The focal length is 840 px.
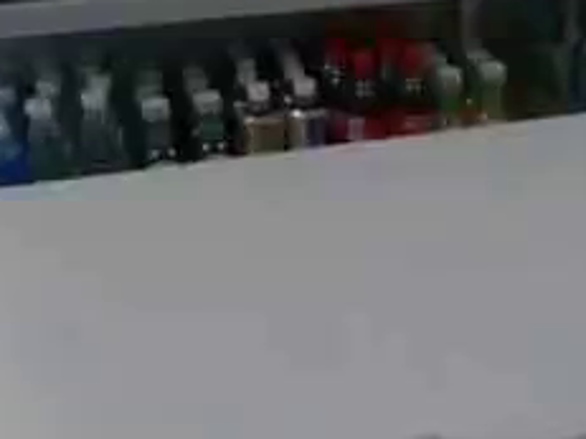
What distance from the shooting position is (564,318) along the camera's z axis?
0.876 ft

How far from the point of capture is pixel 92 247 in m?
0.33

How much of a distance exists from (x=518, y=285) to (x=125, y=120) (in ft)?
3.27

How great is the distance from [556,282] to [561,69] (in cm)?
100.1

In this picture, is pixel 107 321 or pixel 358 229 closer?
pixel 107 321

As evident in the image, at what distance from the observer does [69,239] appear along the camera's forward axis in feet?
1.09

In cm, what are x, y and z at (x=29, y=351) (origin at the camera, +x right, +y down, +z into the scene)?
(-8.3, 4.2, 27.1)

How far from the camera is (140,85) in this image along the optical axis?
1199 mm

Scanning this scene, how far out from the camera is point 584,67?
1210 mm

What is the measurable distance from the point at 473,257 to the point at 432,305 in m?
0.03

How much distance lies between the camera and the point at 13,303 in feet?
0.97

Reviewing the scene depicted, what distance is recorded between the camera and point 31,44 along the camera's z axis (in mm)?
1203

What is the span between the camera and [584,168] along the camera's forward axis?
0.36 m

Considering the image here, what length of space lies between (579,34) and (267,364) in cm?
105.8

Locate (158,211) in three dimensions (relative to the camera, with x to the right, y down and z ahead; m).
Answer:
(-0.053, -0.002, 0.346)

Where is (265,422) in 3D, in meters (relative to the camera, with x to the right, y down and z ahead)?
(-0.008, 0.058, 0.234)

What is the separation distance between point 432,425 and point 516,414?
2.4 cm

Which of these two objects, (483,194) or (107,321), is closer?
(107,321)

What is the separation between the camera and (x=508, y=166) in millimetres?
365

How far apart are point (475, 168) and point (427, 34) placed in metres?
0.93
